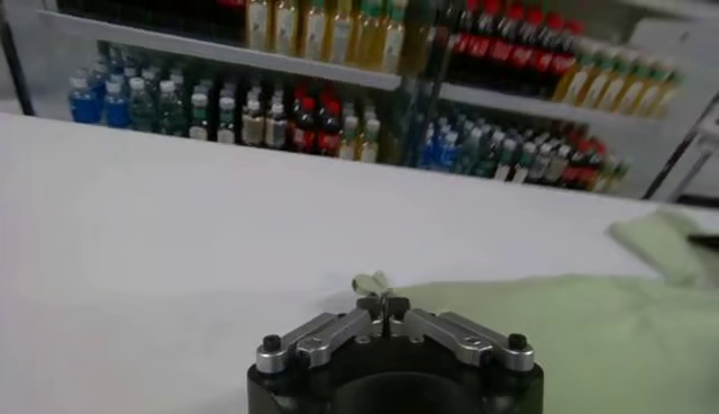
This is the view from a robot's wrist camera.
Guess how far the surface at (51, 83) is from the lens. Use metres. Reply in plain English.

The surface at (51, 83) sits about 1.021 meters away.

Does the surface at (340, 124) lie farther from the camera than the surface at (463, 276)?

yep

Length of the straight line joining the surface at (463, 276) and the surface at (526, 56), in metres? Reply in plain English.

It's about 1.049 meters.

Depth reading at the surface at (526, 56), in metres? Reply in plain English.

The camera is 1.104 meters from the surface at (526, 56).

What's the range from the camera to the surface at (662, 376), in metres? Reply in plain English.

I'd estimate 0.254 meters.

